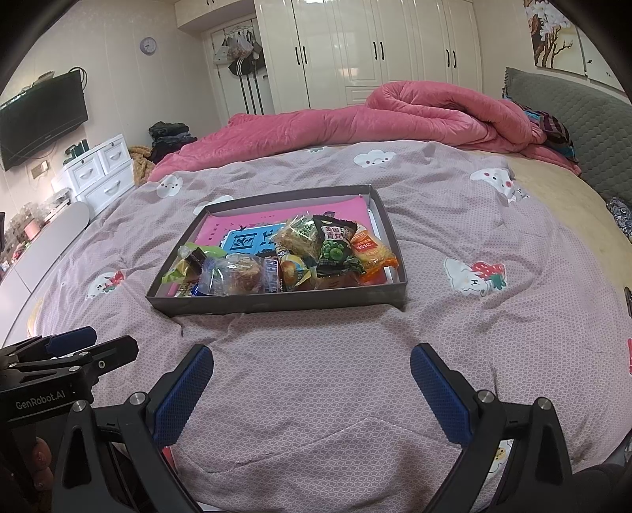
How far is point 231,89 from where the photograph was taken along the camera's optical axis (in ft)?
8.132

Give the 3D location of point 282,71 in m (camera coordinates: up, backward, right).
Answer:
(2.157, -1.864, -0.327)

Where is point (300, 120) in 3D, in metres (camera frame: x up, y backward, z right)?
(0.528, -0.703, -0.045)

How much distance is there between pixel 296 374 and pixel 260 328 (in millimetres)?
66

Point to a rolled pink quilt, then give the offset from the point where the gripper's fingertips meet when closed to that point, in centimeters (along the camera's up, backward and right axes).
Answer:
(395, 115), offset (58.7, -53.1, 28.0)

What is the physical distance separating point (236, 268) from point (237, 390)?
117mm

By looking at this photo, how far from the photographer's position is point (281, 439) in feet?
0.503

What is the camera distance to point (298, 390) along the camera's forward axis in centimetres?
18.5

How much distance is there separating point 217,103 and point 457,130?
3.369 meters

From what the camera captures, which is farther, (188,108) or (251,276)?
(188,108)

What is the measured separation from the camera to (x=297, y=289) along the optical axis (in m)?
0.249

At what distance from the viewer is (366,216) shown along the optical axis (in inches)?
13.66

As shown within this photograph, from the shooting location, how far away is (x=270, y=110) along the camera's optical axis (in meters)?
2.699

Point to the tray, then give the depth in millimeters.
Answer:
[277, 306], 240 millimeters

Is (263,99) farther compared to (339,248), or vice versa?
(263,99)

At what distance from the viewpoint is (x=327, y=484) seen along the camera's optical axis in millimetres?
126

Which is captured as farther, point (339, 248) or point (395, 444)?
point (339, 248)

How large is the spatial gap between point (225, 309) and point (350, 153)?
0.469 m

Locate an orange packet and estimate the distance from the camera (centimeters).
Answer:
[371, 251], 25.8 centimeters

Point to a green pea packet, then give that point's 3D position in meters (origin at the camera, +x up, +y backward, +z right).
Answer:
(336,249), at (0.026, -0.233, 0.022)

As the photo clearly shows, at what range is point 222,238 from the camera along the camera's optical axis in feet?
1.215
